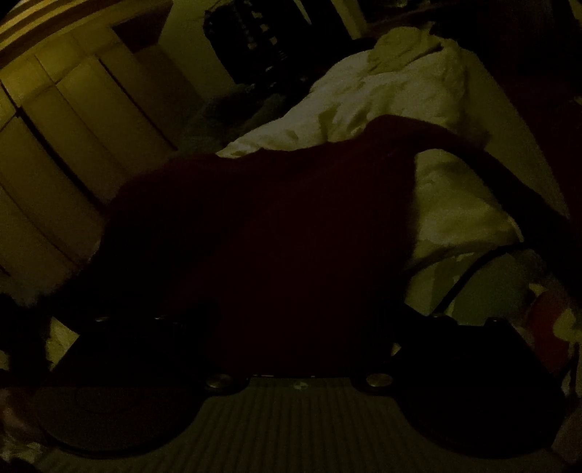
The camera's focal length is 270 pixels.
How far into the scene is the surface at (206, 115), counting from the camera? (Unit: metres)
0.884 metres
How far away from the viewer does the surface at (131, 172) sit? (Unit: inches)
65.8 inches
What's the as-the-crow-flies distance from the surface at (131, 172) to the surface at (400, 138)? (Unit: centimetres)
195.8 centimetres
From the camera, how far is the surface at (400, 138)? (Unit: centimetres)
27.7 centimetres
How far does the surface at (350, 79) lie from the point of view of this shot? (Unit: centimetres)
78.3 centimetres
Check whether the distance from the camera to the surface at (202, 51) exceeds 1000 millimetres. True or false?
true
